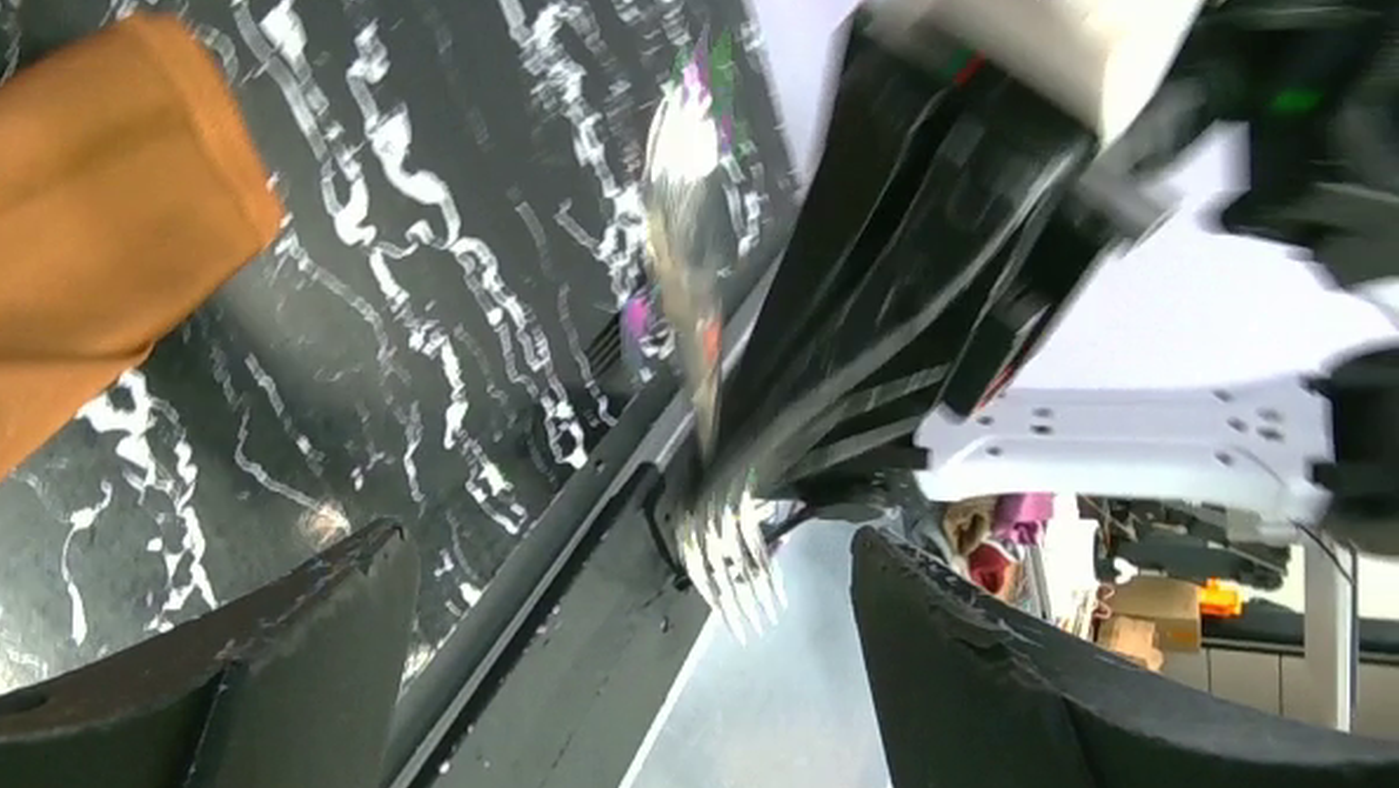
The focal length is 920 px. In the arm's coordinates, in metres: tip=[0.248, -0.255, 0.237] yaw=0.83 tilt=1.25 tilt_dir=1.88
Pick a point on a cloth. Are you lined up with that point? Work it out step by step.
Cloth: at (74, 205)
Spot straight below the gripper: (12, 515)
Gap right in the picture: about 0.003 m
Gap up in the picture: about 0.095 m
Picture right, in the arm's axes = (cos(yaw), sin(yaw)) = (cos(0.83), sin(0.83)) = (0.675, 0.738)
Picture up, in the arm's axes = (-sin(yaw), cos(yaw)) = (-0.738, 0.675)
Move = gap right * picture right + gap up * picture up = 0.003 * (0.675, 0.738) + 0.095 * (-0.738, 0.675) = (-0.068, 0.066) m
New position = tip + move = (0.248, -0.255) + (-0.068, 0.066) = (0.180, -0.189) m
Distance to move = sqrt((-0.068)^2 + 0.066^2) = 0.095 m
Lined up (within 0.02 m)? 0.095 >= 0.02, so no
